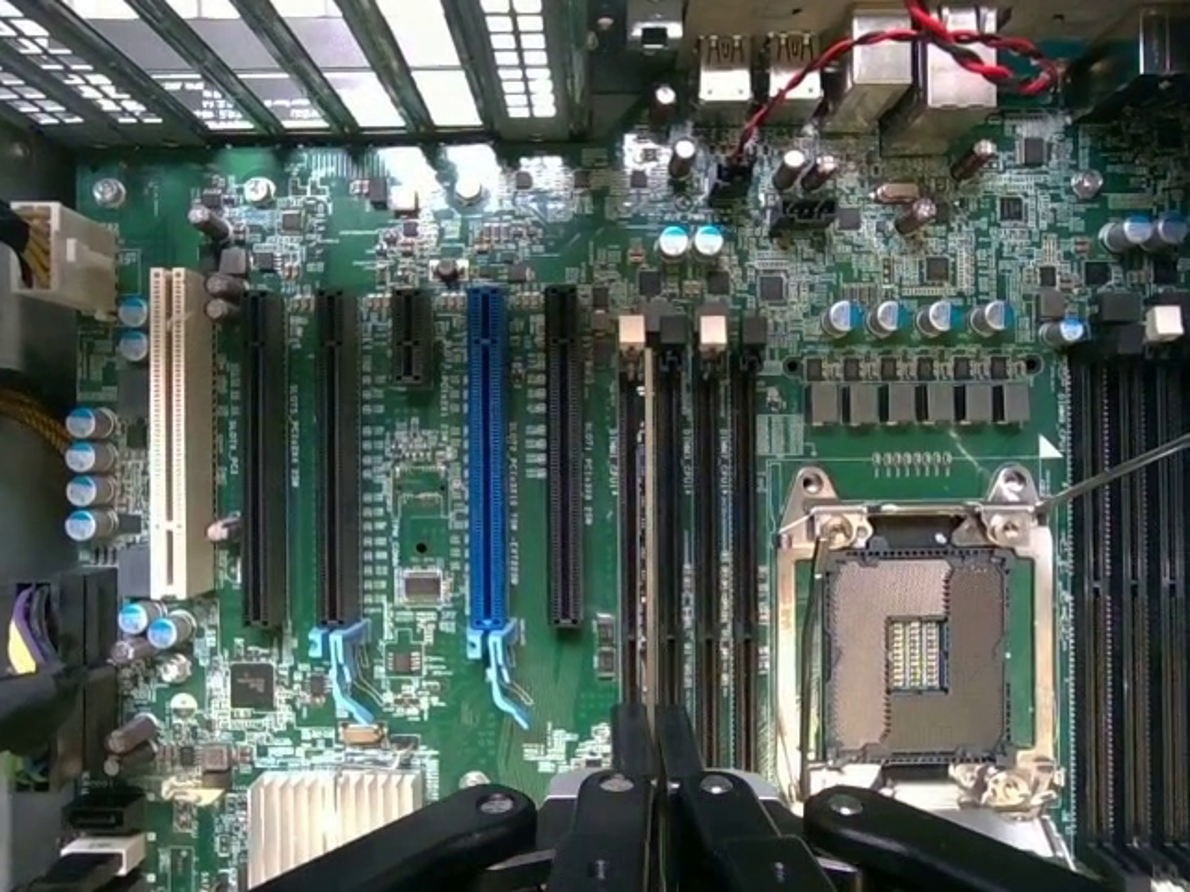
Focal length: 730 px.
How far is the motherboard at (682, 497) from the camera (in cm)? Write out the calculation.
Actual size: about 27.0 cm
Endpoints: (71, 520), (1067, 483)
Size in pixels = sqrt((1067 - 71)^2 + (520 - 483)^2) = 997 px
Depth = focal length * actual size / size in pixels = 730 * 27.0 / 997 = 19.8 cm
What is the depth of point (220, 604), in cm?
20.1
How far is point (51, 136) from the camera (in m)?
0.195
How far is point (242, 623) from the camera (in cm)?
19.2
